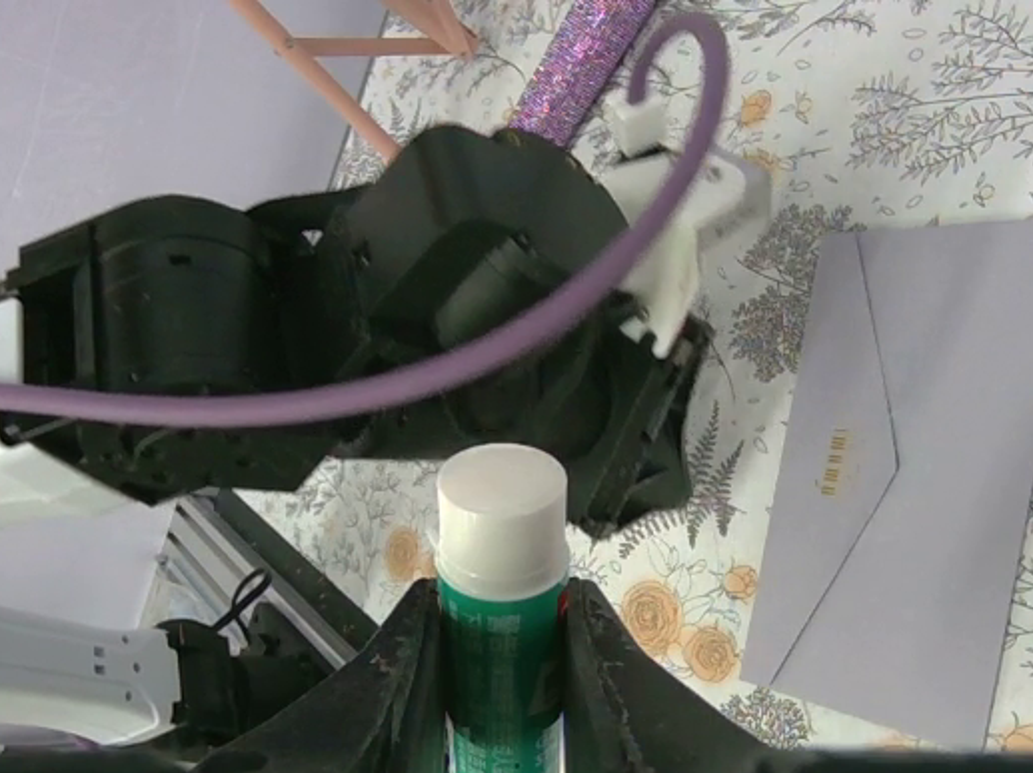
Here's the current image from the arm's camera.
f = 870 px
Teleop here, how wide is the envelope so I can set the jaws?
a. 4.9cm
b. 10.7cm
b
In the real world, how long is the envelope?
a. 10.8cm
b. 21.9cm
b
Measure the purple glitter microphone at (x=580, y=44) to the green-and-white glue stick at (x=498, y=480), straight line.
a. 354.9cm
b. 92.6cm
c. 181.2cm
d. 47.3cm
d
